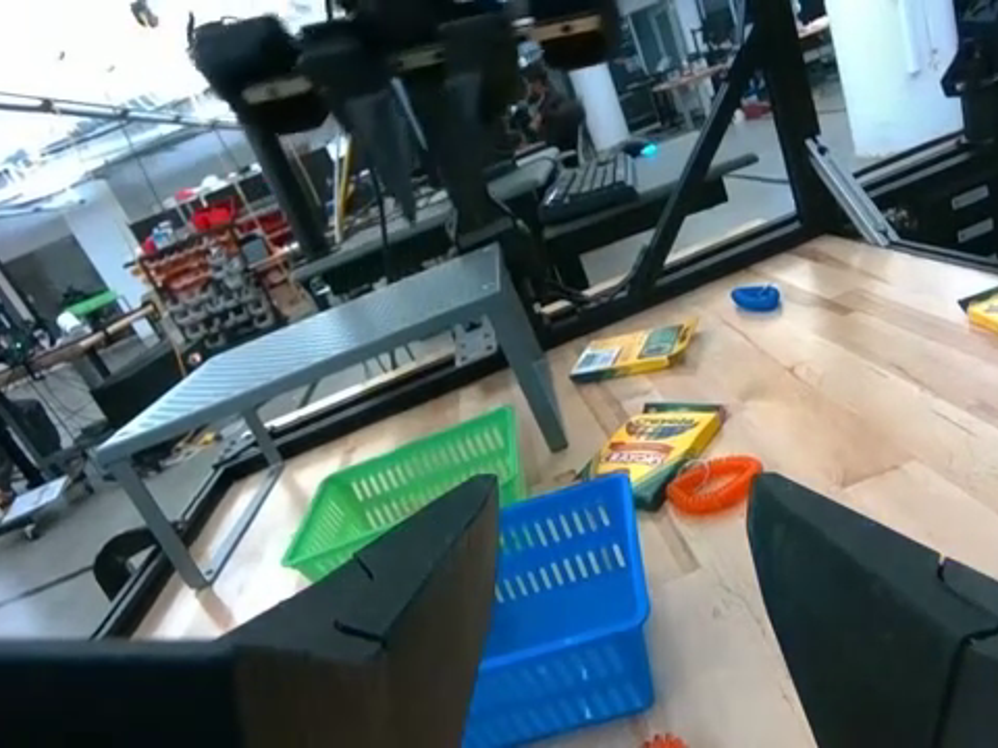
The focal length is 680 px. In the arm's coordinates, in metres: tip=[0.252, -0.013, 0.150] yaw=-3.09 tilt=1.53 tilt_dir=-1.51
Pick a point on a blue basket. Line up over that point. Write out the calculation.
Blue basket: at (564, 672)
Spot straight below the gripper: below the image
Offset right in the image ≈ -0.064 m
Offset up in the image ≈ 0.107 m
Image right, in the arm's axes = (cos(yaw), sin(yaw)) = (cos(-3.09), sin(-3.09)) = (-0.999, -0.052)
Image up, in the arm's axes = (-sin(yaw), cos(yaw)) = (0.052, -0.999)
Move = offset right · image right + offset up · image up = -0.064 · (-0.999, -0.052) + 0.107 · (0.052, -0.999) = (0.070, -0.104) m
New position = tip + move = (0.252, -0.013) + (0.070, -0.104) = (0.322, -0.117) m
Distance to move = √(0.070² + (-0.104)²) = 0.125 m
Already lined up (within 0.02 m)? 0.125 ≥ 0.02, so no
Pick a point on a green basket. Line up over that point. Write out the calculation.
Green basket: at (387, 487)
Spot straight below the gripper: below the image
Offset right in the image ≈ -0.204 m
Offset up in the image ≈ 0.332 m
Image right, in the arm's axes = (cos(yaw), sin(yaw)) = (cos(-3.09), sin(-3.09)) = (-0.999, -0.052)
Image up, in the arm's axes = (-sin(yaw), cos(yaw)) = (0.052, -0.999)
Move = offset right · image right + offset up · image up = -0.204 · (-0.999, -0.052) + 0.332 · (0.052, -0.999) = (0.221, -0.321) m
New position = tip + move = (0.252, -0.013) + (0.221, -0.321) = (0.473, -0.334) m
Distance to move = √(0.221² + (-0.321)²) = 0.390 m
Already lined up (within 0.02 m)? 0.390 ≥ 0.02, so no
